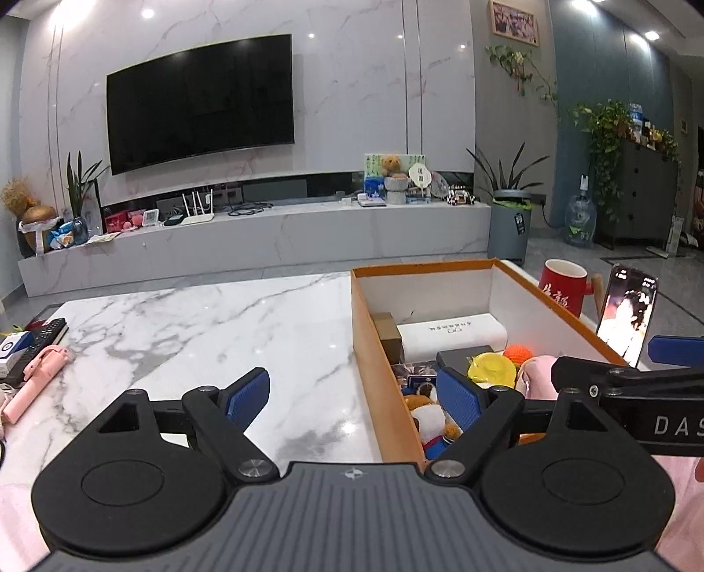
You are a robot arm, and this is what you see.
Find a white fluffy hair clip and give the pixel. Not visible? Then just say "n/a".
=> n/a
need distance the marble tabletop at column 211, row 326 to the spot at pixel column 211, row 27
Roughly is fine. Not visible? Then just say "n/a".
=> about 6 feet
